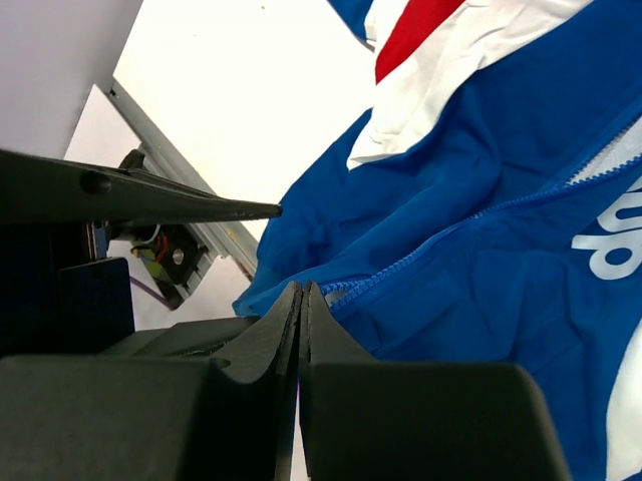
**Question:** Estimate how far from the lens pixel <461, 236> is. In m, please. Return JSON.
**Answer:** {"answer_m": 0.284}

**Question:** Estimate how far from the lens pixel <621, 415> is. In m, please. Return JSON.
**Answer:** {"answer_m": 0.203}

**Question:** Estimate how far from the lens pixel <302, 94> is. In m, please. Return JSON.
**Answer:** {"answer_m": 0.413}

**Question:** Estimate how far from the lens pixel <367, 125> is. In m, please. Return JSON.
**Answer:** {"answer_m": 0.330}

